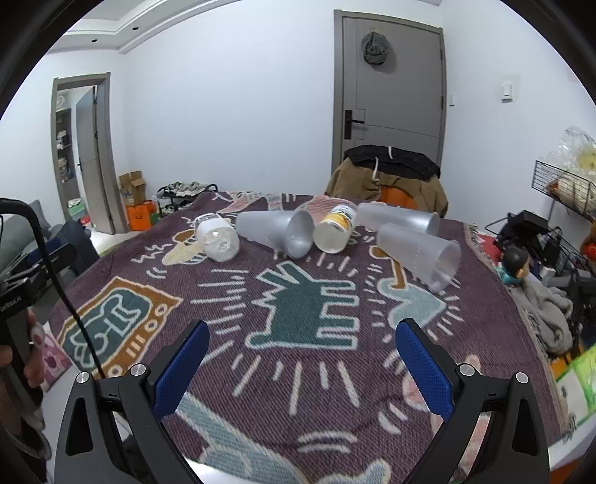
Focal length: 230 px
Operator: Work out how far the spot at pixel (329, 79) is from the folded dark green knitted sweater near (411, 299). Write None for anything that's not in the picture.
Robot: None
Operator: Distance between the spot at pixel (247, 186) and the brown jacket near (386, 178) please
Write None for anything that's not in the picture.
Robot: 128.2 cm
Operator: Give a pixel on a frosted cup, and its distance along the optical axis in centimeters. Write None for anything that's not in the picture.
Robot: (277, 232), 37.4 cm
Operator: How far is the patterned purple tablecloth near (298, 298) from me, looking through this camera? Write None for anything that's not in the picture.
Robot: 31.8 cm
